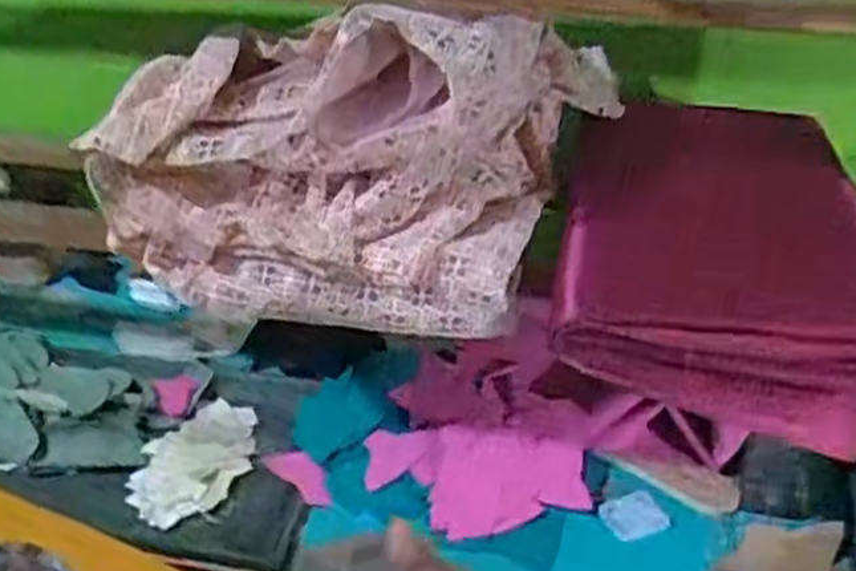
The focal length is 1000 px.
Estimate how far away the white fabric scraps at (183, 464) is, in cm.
95.6
